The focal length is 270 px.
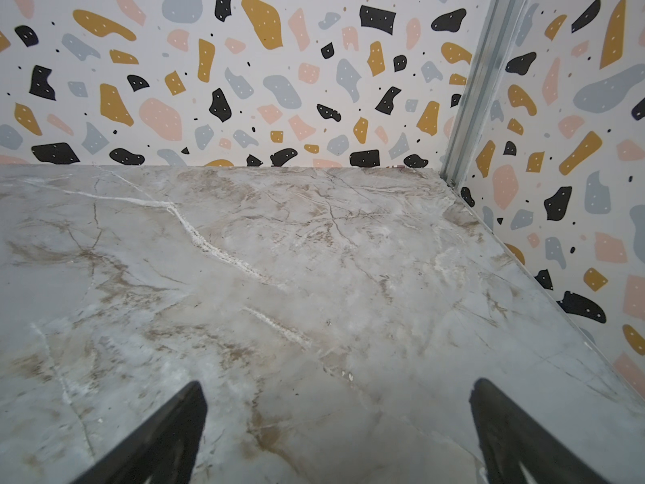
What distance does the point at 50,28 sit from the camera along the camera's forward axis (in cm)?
37.0

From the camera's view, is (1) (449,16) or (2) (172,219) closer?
(2) (172,219)

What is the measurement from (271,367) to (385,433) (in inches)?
3.51

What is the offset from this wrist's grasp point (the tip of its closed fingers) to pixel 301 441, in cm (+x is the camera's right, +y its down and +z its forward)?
(-1.9, 6.5, 7.4)

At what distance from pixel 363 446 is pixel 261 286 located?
0.488 ft

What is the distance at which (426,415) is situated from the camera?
7.11 inches

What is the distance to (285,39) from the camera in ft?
1.285

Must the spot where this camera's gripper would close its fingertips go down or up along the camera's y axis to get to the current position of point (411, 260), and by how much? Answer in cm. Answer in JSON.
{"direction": "up", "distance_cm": 3.1}

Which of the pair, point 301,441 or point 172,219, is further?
point 172,219

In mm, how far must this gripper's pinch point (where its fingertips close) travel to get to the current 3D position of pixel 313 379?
112

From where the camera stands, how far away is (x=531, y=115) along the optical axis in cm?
35.6

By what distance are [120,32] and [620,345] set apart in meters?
0.684

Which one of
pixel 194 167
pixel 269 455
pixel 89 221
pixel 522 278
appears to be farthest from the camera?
pixel 194 167

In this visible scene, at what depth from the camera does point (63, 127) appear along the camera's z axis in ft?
1.427

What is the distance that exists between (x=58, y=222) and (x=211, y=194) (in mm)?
162

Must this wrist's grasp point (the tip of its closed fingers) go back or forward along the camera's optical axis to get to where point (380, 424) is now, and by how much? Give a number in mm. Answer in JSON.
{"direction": "forward", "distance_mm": 81}

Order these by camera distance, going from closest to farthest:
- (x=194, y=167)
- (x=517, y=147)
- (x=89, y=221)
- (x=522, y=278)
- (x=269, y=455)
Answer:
(x=269, y=455) → (x=522, y=278) → (x=89, y=221) → (x=517, y=147) → (x=194, y=167)

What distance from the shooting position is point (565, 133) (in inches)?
12.19

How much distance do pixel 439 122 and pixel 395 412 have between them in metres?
0.453

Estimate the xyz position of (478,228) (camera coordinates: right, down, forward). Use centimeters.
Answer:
(21.0, -1.7, 35.1)

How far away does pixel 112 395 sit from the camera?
18.9cm

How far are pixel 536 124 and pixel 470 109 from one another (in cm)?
11.6

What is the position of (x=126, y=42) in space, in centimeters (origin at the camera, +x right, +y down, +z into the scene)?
(-26.4, -25.1, 38.4)

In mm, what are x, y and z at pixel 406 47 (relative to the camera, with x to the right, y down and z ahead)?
(129, -278, 406)

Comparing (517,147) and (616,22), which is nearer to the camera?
(616,22)

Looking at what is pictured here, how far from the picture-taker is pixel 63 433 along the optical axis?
172 mm

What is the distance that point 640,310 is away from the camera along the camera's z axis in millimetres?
240
